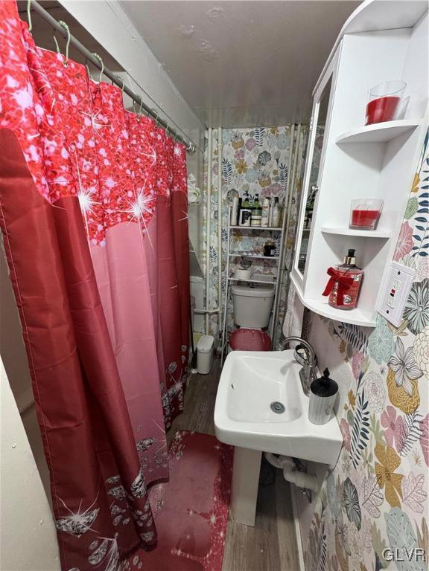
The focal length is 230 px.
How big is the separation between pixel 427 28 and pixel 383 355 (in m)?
0.80

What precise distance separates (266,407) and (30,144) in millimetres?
1312

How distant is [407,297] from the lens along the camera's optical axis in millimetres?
542

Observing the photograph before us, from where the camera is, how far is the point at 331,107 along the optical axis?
741 millimetres

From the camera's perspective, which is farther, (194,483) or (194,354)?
(194,354)

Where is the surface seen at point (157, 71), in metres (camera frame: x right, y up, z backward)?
(-0.29, 1.10, -1.19)

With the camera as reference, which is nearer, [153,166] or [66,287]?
[66,287]

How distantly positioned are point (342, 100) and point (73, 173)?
845mm

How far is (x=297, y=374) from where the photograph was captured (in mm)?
1174

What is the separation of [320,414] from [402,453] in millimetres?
361

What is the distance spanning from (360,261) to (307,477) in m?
0.99

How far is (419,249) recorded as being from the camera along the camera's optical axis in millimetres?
519

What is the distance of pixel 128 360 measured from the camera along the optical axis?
1063 mm

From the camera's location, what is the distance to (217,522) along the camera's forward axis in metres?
1.26

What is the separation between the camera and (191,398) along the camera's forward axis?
2049mm

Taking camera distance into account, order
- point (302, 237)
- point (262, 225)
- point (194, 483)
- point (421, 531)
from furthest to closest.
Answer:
1. point (262, 225)
2. point (194, 483)
3. point (302, 237)
4. point (421, 531)

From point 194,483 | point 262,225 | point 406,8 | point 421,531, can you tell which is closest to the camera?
point 421,531

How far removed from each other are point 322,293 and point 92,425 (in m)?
1.04

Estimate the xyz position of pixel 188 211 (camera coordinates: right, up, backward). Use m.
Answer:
(-0.22, 0.64, -2.01)

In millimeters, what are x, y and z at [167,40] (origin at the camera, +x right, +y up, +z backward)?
(-204, 1075, -1017)

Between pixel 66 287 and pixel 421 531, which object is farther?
pixel 66 287

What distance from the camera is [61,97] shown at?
0.65 meters

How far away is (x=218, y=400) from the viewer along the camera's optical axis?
1024 mm
